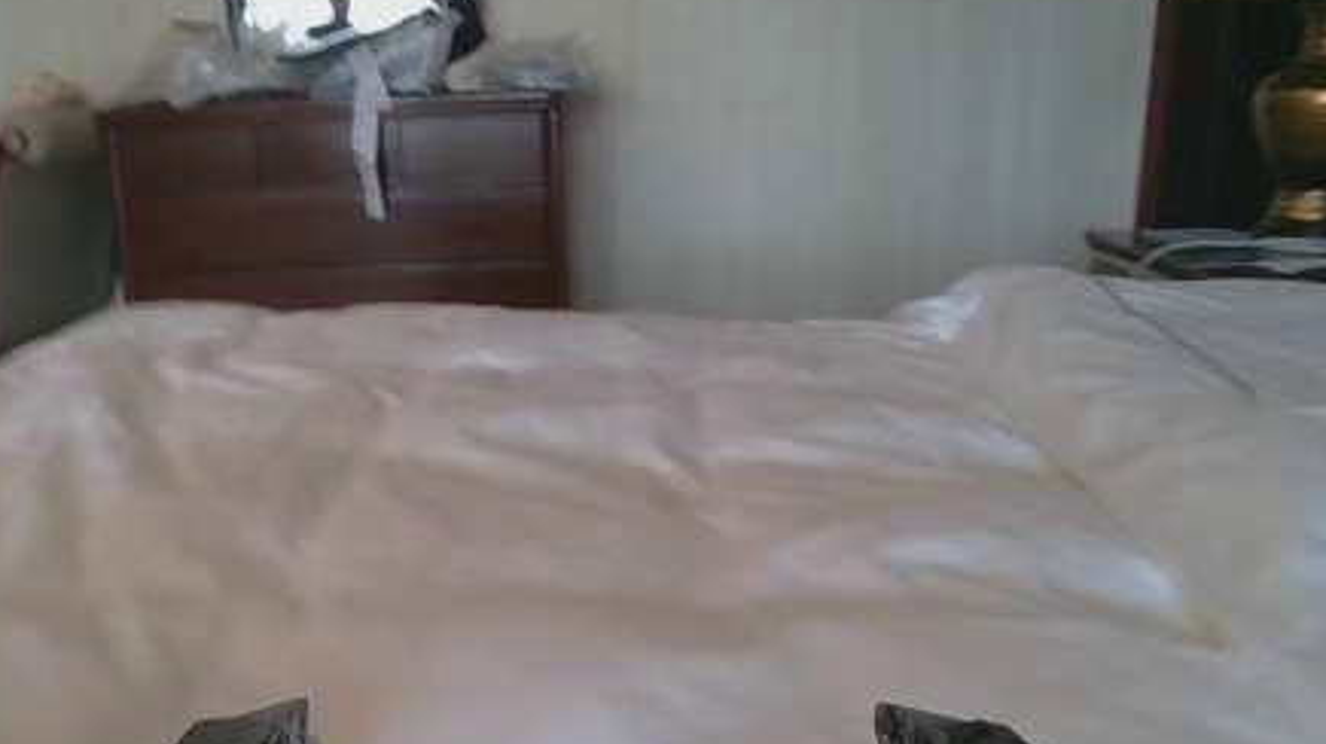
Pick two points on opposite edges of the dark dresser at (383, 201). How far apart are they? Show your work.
Physical size ≈ 114.1 cm
Opposite edges: (117, 201), (562, 201)
Size in pixels = 562 - 117 = 445 px
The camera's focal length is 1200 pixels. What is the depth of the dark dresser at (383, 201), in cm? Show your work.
Depth = focal length · physical size / size in pixels = 1200 · 114.1 / 445 = 307.7 cm
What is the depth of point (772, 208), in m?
3.425
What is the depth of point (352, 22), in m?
3.310
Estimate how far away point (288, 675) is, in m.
0.628
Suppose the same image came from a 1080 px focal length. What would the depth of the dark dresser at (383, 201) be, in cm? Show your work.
Depth = focal length · physical size / size in pixels = 1080 · 114.1 / 445 = 276.9 cm
